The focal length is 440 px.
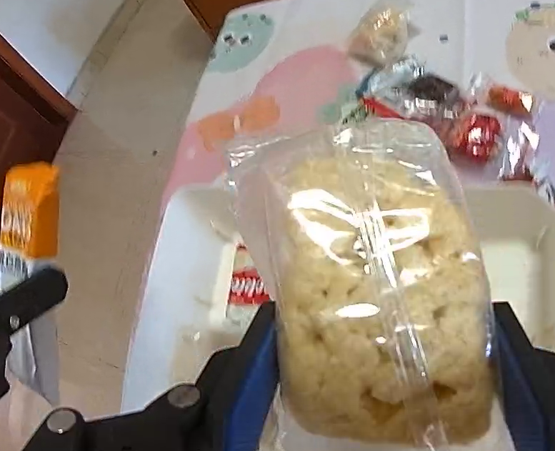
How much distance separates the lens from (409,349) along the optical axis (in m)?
0.09

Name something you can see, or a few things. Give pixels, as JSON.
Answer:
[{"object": "clear-wrapped puffed-rice cake", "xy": [376, 299]}]

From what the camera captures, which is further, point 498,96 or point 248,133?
point 248,133

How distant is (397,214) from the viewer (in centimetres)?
10.3

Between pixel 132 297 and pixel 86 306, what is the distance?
0.24 metres

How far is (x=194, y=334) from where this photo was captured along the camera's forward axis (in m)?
0.39

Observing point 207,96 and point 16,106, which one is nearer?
point 207,96

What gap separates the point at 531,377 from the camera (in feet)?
0.25

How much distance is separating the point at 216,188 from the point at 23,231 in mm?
193

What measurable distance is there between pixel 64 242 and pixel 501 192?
172.9 centimetres

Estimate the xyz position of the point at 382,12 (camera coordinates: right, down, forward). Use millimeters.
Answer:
(107, -234, 429)

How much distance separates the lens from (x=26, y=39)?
5.660 ft

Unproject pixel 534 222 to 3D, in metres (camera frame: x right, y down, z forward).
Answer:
(0.181, 0.000, 0.271)

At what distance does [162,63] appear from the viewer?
1.83 m

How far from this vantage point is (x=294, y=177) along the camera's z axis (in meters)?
0.12

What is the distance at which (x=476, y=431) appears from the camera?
0.09 m

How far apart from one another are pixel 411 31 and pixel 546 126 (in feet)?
0.65

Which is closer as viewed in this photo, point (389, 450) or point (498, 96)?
point (389, 450)
